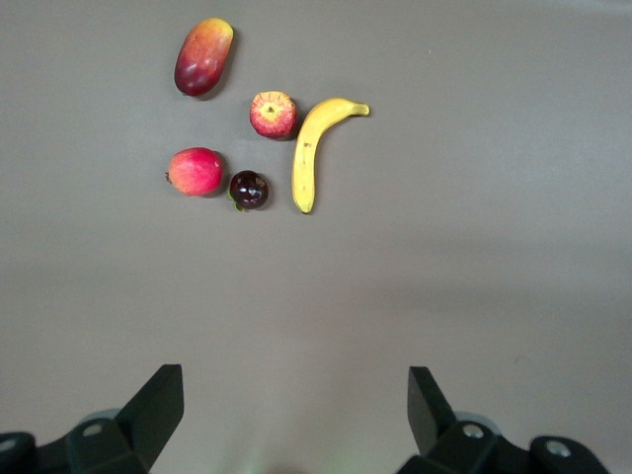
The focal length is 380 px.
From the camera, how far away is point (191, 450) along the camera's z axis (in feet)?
2.33

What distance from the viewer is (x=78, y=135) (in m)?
0.63

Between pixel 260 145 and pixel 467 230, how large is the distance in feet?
1.20

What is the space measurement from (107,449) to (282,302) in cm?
56.6

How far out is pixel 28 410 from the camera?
0.71 m

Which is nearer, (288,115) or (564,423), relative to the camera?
(288,115)

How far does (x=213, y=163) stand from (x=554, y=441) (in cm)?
55.8

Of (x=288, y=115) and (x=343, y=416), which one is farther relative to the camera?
(x=343, y=416)

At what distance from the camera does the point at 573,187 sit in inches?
23.73

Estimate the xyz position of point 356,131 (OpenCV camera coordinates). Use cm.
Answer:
(6.0, -17.4, 60.9)

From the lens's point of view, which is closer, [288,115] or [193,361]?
[288,115]

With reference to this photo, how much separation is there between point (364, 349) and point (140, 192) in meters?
0.47

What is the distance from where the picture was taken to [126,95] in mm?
618

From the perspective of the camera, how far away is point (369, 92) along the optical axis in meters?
0.60

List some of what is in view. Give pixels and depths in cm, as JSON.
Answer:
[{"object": "apple", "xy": [274, 113], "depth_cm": 55.1}, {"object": "banana", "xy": [306, 150], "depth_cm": 58.0}]

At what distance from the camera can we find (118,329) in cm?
68.2

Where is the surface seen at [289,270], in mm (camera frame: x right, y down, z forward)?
(-49, 49, 648)

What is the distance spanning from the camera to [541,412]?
26.06 inches
